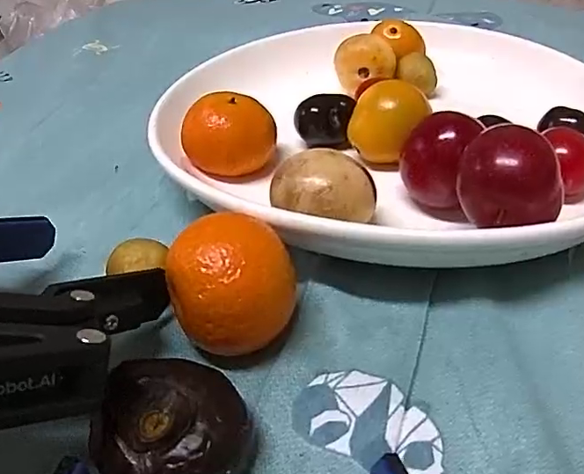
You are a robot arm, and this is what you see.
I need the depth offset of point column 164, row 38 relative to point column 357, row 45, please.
around 189mm
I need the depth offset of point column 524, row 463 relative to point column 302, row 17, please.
around -338mm
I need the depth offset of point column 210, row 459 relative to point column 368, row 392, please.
around -30mm
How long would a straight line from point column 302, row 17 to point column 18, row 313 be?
around 422mm
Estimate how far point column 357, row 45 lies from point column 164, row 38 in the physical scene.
around 259mm
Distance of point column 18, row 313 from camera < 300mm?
yes
